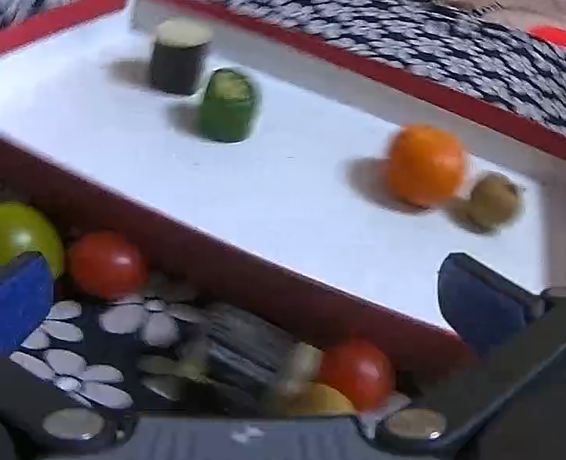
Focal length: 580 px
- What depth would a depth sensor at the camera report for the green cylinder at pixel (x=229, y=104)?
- Roughly 0.288 meters.
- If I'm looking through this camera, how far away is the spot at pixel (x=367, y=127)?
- Around 0.341 meters.
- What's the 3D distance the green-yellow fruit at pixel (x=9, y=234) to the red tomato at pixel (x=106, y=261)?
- Straight line: 0.036 meters.
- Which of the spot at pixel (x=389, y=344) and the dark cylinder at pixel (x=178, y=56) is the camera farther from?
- The dark cylinder at pixel (x=178, y=56) is farther.
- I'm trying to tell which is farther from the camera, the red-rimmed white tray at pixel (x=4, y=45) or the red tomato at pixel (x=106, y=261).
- My answer is the red-rimmed white tray.
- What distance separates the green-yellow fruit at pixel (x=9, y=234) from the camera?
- Roughly 0.188 meters.
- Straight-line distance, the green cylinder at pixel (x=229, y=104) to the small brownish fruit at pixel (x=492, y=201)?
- ~0.141 meters
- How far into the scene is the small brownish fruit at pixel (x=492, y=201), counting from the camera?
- Maybe 0.279 meters.
